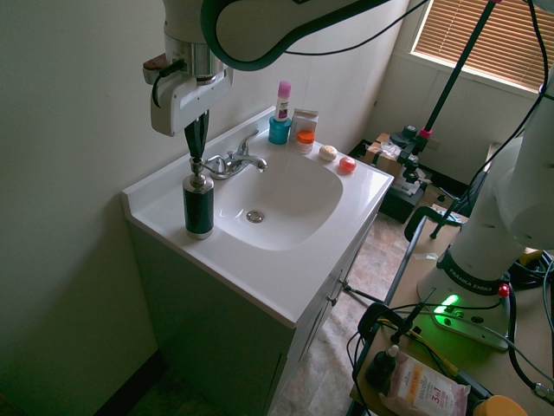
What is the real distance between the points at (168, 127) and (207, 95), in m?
0.106
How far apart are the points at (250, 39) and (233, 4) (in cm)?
3.8
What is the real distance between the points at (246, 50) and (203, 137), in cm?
26.5
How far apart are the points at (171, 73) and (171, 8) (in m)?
0.081
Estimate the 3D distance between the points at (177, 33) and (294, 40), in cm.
18.2
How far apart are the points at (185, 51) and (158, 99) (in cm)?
7.8
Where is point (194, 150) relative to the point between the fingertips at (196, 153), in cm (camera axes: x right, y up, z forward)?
-0.1, 0.4, -1.7
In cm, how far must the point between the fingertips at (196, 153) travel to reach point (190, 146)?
2.5
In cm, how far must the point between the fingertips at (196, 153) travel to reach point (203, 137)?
4.0
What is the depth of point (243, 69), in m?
0.427
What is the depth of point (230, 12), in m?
0.370
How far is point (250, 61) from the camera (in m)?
0.406
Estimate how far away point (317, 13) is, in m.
0.378
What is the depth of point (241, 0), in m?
0.365
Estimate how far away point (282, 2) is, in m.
0.369
